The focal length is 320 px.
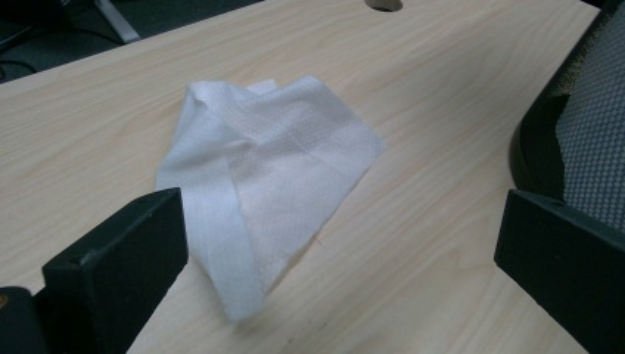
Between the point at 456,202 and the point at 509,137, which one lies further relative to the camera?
the point at 509,137

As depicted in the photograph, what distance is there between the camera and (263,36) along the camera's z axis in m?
0.341

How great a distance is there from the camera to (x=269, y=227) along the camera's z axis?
0.206 meters

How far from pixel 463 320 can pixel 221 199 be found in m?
0.165

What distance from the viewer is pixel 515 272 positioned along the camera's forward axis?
3.22 inches

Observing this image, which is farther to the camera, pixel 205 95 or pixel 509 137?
pixel 509 137

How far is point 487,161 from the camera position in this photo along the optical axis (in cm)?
25.8

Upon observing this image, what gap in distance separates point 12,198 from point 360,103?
26.7 centimetres

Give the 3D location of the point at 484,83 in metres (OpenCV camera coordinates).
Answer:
(0.172, -0.094, 0.319)

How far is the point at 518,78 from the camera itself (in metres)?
0.327

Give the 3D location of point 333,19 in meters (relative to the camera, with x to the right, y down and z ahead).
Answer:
(0.024, -0.182, 0.369)

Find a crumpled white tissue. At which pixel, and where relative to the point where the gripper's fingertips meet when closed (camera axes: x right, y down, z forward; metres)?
(266,185), offset (-0.043, -0.002, 0.116)

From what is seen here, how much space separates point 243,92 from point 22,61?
5.006 ft

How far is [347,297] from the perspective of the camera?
0.618 feet

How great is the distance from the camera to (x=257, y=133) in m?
0.238

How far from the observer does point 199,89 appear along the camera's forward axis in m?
0.244

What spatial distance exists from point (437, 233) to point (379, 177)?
0.057 metres

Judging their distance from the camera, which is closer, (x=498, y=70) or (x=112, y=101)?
(x=112, y=101)
